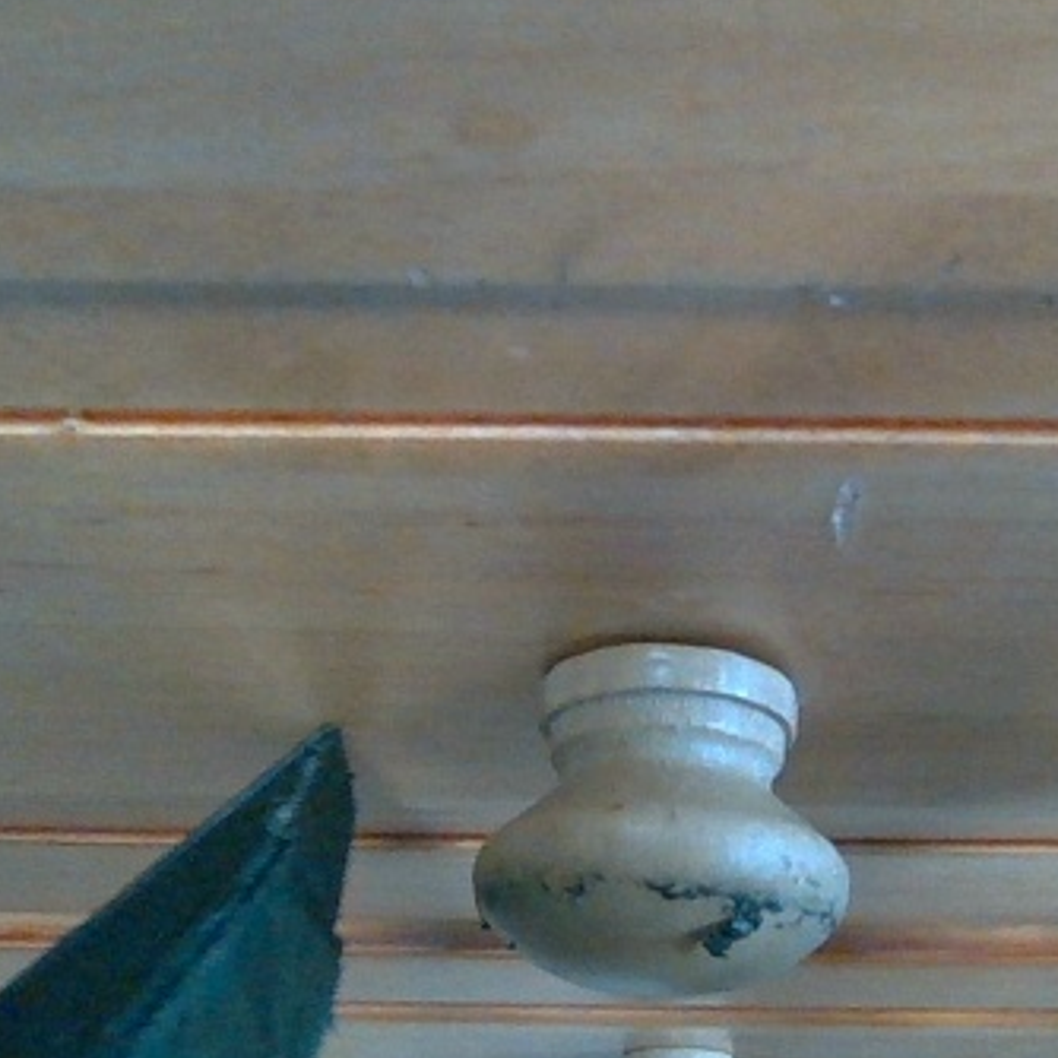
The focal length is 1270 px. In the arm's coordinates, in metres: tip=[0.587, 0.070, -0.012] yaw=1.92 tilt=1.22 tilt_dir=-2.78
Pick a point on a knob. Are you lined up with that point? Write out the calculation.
Knob: pixel (660, 860)
Where the gripper would land if it went straight down: (786, 754)
Error right in the picture ≈ -0.009 m
Error up in the picture ≈ -0.018 m
Picture right, in the arm's axes = (cos(yaw), sin(yaw)) = (cos(1.92), sin(1.92)) = (-0.342, 0.940)
Picture up, in the arm's axes = (-sin(yaw), cos(yaw)) = (-0.940, -0.342)
Move = error right × picture right + error up × picture up = -0.009 × (-0.342, 0.940) + (-0.018) × (-0.940, -0.342) = (0.020, -0.002) m
Goal = tip + move = (0.587, 0.070) + (0.020, -0.002) = (0.607, 0.068) m
Distance to move = √(0.020² + (-0.002)²) = 0.02010 m
Lined up (within 0.02 m)? 0.02010 ≥ 0.02, so no
